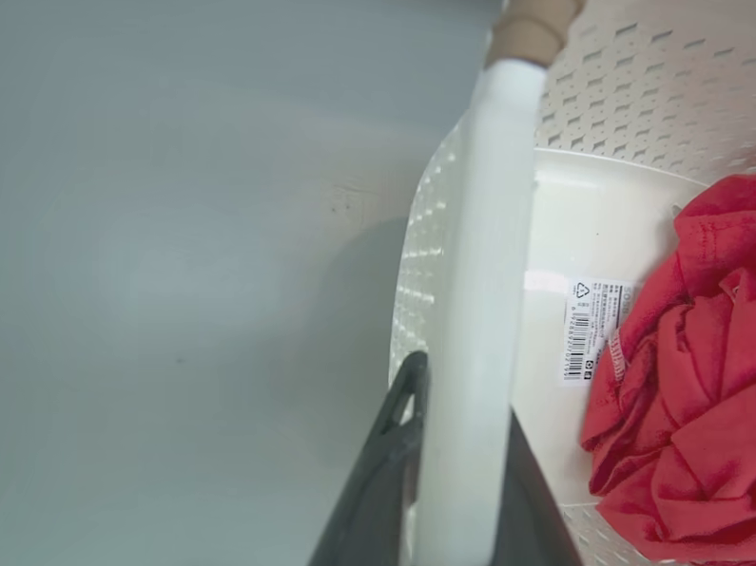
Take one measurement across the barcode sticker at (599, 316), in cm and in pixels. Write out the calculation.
True span ~ 5.1 cm
Edges: (593, 375), (604, 279)
Span in the image = sqrt((604 - 593)**2 + (375 - 279)**2) = 97 px
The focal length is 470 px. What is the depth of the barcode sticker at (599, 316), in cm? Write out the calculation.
Depth = focal length * true span / span in the image = 470 * 5.1 / 97 = 24.7 cm
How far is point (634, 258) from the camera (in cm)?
24.2
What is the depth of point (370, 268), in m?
0.222
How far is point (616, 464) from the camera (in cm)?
23.7
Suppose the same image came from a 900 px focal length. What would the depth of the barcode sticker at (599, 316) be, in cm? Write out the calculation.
Depth = focal length * true span / span in the image = 900 * 5.1 / 97 = 47.3 cm
